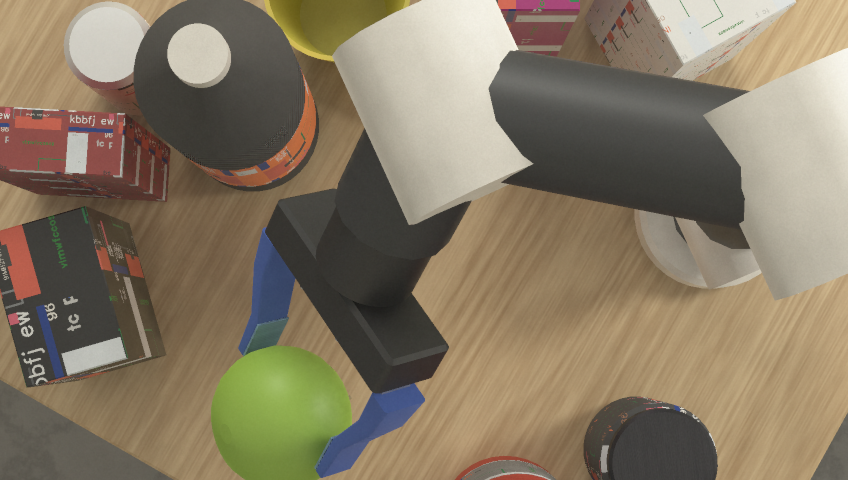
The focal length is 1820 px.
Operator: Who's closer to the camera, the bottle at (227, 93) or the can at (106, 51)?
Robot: the bottle
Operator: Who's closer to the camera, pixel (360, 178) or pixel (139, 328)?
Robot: pixel (360, 178)
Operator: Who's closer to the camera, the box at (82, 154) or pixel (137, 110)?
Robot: the box at (82, 154)
